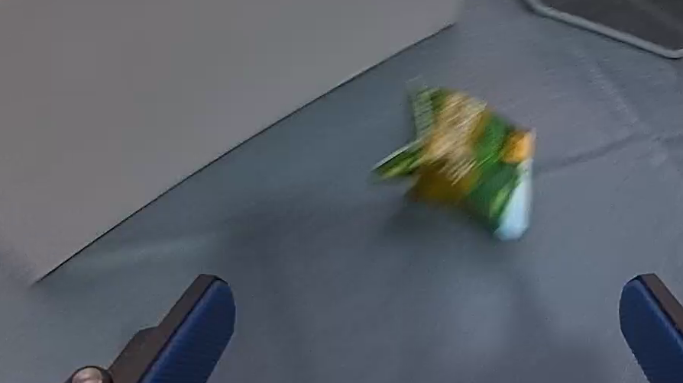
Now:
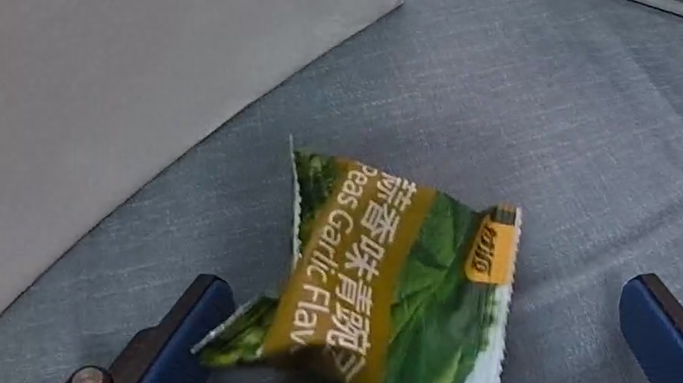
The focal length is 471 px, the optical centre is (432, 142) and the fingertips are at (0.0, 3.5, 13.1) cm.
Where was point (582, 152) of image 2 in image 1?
[561, 110]
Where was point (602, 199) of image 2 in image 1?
[573, 135]
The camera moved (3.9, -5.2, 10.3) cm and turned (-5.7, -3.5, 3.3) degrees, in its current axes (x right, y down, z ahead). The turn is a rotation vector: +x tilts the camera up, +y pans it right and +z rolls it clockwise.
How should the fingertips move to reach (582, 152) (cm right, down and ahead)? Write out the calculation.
Match in image 1: (561, 110)
Lens distortion: small
Without the rotation = (561, 110) rotated by (5.7, 3.5, -3.3) degrees = (591, 53)
Parallax in y = 53 − 152 = -99 px
Pixels from centre = 53 − 142 = -89 px
Depth = (focal length × move down − pixels from centre × move ahead) / parallax = (471 × (-5.2) − (-89) × 10.3) / (-99) = (-2449.2 − (-916.7)) / (-99) = -1532.5 / (-99) = 15.5 cm
Right of the camera ≈ 5.1 cm
Down from the camera ≈ 0.3 cm
From the fingertips = (right, down, depth) − fingertips = (5.1, 0.3, 15.5) − (0.0, 3.5, 13.1) = (5.1, -3.2, 2.4) cm
Between the fingers? no
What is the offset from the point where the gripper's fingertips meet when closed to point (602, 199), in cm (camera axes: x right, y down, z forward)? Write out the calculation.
Match in image 1: (573, 135)
Lens distortion: small
Without the rotation = (573, 135) rotated by (5.7, 3.5, -3.3) degrees = (604, 78)
Parallax in y = 78 − 199 = -121 px
Pixels from centre = 78 − 142 = -64 px
Depth = (focal length × move down − pixels from centre × move ahead) / parallax = (471 × (-5.2) − (-64) × 10.3) / (-121) = (-2449.2 − (-659.2)) / (-121) = -1790 / (-121) = 14.8 cm
Right of the camera ≈ 5.6 cm
Down from the camera ≈ 1.9 cm
From the fingertips = (right, down, depth) − fingertips = (5.6, 1.9, 14.8) − (0.0, 3.5, 13.1) = (5.6, -1.6, 1.7) cm
Between the fingers? no
